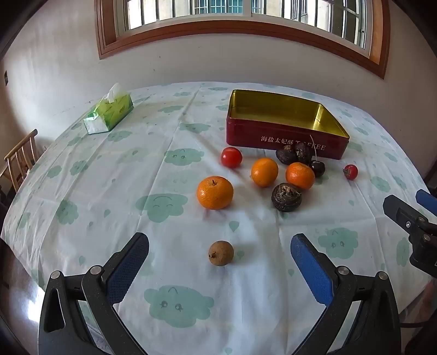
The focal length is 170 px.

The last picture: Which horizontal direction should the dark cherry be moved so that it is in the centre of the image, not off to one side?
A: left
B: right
A
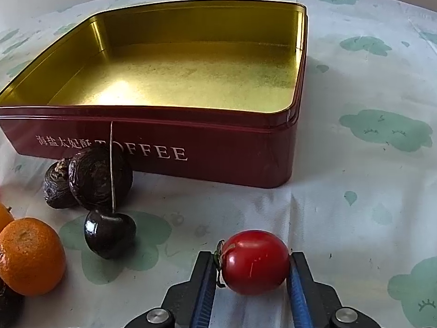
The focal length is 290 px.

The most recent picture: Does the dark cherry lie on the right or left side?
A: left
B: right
A
